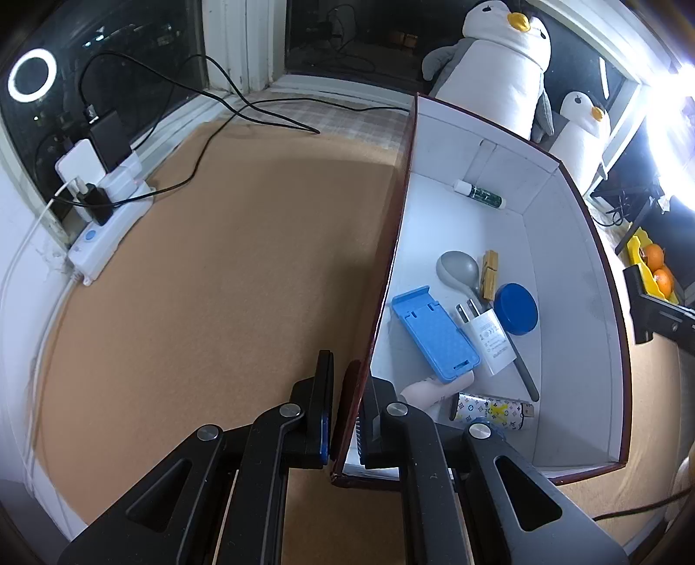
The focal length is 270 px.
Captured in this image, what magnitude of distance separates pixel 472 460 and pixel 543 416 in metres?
0.193

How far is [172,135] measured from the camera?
0.971ft

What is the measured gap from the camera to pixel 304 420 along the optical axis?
0.258ft

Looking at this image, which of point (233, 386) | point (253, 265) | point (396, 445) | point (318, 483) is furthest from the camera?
point (253, 265)

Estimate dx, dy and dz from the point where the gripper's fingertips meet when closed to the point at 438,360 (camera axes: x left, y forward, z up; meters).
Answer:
(-0.067, 0.042, -0.014)

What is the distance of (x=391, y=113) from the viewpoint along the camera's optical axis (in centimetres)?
39.2

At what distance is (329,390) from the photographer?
0.297 ft

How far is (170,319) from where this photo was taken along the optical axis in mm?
185

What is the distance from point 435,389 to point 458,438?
9.9 centimetres

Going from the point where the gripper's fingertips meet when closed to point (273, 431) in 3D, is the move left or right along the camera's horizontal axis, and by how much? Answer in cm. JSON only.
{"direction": "left", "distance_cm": 2.0}

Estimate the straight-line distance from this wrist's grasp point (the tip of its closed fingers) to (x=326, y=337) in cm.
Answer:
6.5

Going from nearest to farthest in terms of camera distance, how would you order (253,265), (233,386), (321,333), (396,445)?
(396,445) → (233,386) → (321,333) → (253,265)

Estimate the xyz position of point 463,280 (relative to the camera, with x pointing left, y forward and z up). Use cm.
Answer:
(-11.1, 22.8, 0.8)

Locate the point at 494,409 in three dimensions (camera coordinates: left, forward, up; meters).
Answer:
(-0.116, 0.167, -0.093)

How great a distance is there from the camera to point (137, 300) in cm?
18.8

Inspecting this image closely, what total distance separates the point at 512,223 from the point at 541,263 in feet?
0.229

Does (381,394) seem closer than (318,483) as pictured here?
Yes

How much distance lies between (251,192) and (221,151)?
0.105 m

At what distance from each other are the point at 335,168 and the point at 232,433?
0.287 meters

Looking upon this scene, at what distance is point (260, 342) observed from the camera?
187 mm

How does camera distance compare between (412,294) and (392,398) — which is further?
(412,294)

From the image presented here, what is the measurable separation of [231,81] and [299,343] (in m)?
0.499

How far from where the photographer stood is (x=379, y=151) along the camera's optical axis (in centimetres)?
31.8

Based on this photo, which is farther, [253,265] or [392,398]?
[253,265]

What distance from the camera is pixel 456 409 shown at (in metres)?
0.167

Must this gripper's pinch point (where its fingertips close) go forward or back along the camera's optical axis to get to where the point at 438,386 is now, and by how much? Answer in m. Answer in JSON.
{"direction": "forward", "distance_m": 0.035}

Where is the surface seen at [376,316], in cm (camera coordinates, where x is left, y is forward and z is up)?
(-1.2, 9.5, -1.0)
